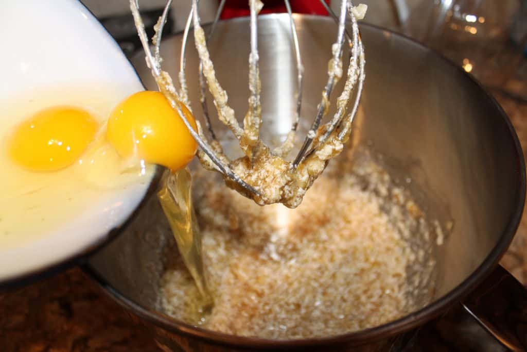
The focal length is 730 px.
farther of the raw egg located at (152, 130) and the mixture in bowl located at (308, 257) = mixture in bowl
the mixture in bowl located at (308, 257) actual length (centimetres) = 16
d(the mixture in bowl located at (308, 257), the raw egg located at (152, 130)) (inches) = 6
